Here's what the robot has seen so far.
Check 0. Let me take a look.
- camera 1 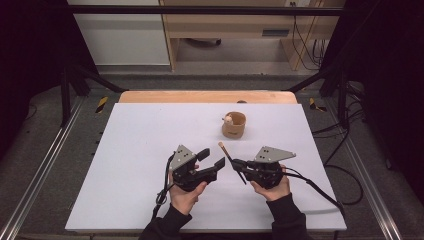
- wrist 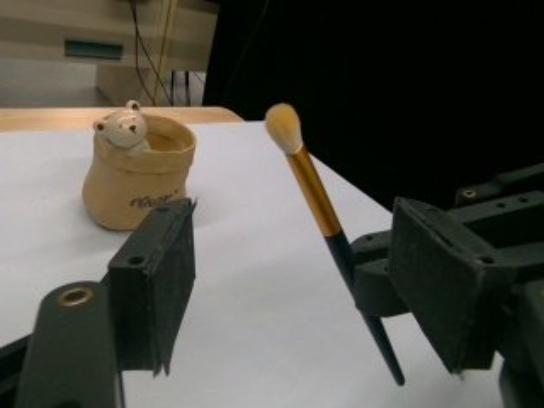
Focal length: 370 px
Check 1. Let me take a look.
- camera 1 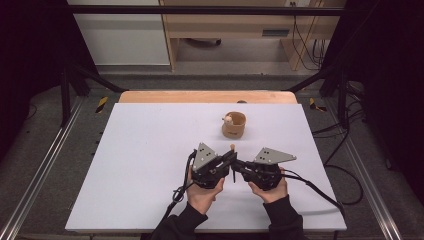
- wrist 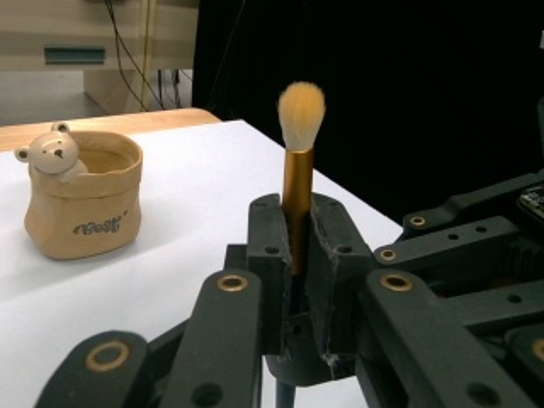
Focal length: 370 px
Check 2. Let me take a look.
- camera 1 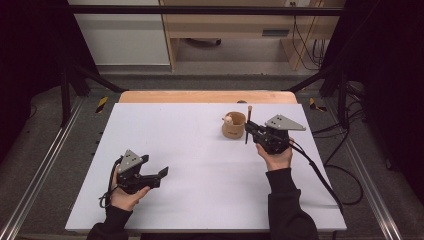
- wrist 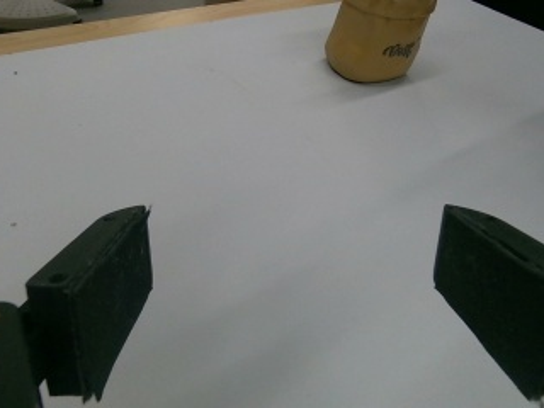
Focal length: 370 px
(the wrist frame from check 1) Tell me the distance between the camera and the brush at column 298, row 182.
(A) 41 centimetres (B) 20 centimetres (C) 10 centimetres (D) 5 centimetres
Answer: C
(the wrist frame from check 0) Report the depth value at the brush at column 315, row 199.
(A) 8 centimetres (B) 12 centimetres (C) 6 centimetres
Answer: B
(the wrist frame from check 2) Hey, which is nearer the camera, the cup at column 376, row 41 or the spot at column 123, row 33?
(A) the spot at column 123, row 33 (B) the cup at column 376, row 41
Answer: B
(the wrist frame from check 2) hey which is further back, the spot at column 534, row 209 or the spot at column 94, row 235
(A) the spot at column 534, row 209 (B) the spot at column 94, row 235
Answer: A
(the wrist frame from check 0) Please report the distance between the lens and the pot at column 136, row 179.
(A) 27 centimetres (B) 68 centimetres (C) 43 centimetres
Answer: A
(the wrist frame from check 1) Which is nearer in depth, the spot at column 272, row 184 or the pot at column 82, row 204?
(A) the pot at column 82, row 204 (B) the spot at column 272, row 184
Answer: A
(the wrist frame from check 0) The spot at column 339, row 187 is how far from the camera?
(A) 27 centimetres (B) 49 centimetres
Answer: B
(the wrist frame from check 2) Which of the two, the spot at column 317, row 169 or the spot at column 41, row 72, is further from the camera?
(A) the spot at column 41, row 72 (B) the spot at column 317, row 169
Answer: A
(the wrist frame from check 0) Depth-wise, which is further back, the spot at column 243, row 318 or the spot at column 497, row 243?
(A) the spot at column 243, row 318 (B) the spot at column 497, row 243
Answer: A
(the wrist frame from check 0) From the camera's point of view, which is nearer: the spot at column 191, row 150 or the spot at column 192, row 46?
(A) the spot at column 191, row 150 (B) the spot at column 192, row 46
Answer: A
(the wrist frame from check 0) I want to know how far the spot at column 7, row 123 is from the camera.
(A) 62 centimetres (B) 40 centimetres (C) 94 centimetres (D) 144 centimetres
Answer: B
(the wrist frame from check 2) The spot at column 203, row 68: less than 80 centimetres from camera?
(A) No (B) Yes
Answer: B
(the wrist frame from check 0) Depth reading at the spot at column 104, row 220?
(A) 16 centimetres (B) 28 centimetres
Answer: B
